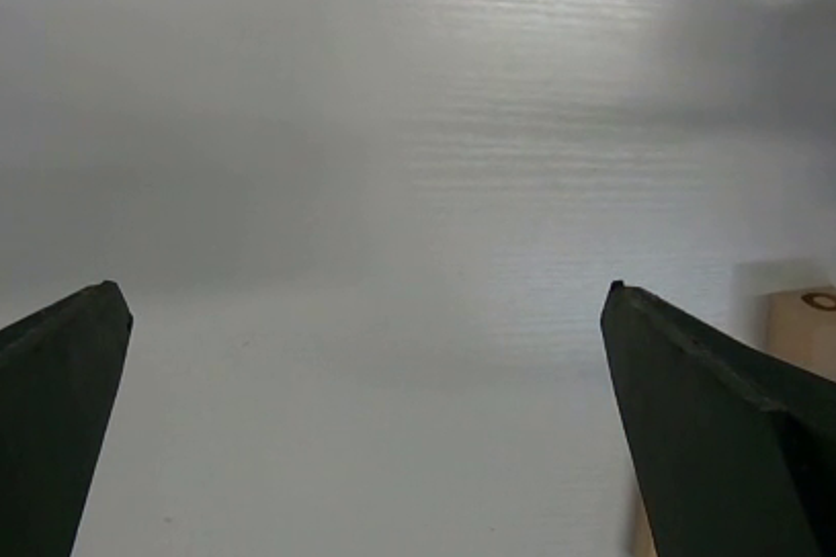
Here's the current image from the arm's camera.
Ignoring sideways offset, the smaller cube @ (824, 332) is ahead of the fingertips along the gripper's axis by 3 in.
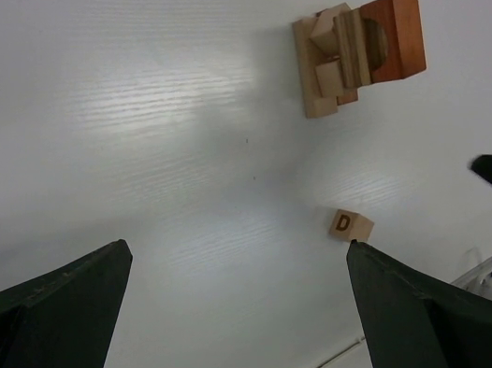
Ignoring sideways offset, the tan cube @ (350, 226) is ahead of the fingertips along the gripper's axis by 6 in.
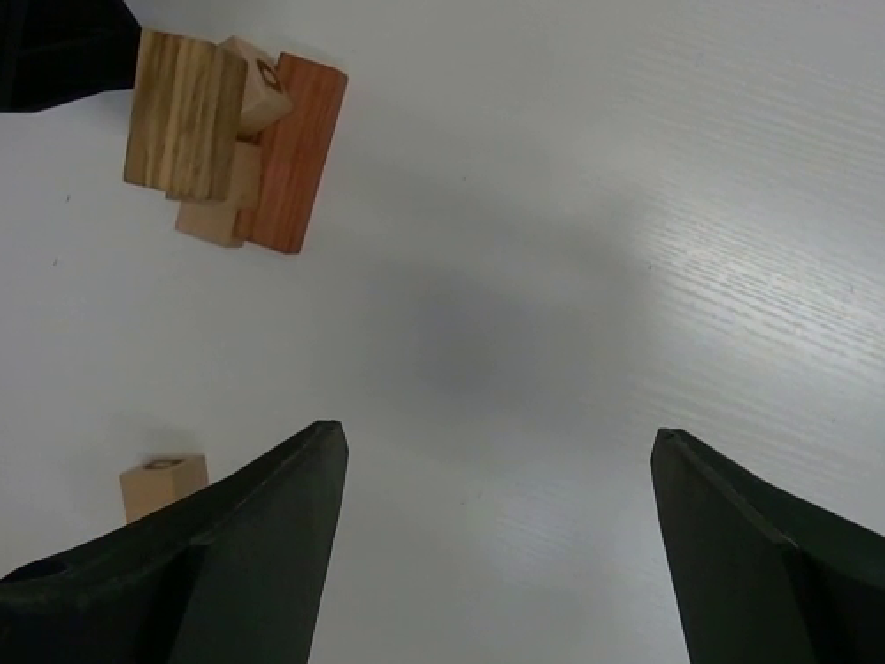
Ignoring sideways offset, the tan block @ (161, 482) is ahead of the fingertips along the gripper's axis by 4 in.
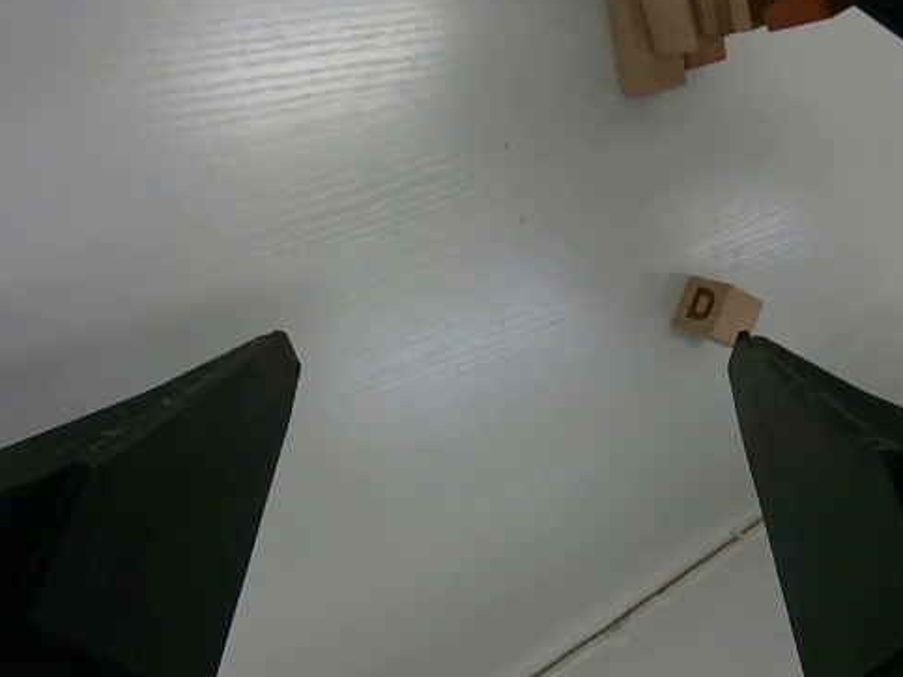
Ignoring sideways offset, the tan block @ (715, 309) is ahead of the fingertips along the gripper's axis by 6 in.
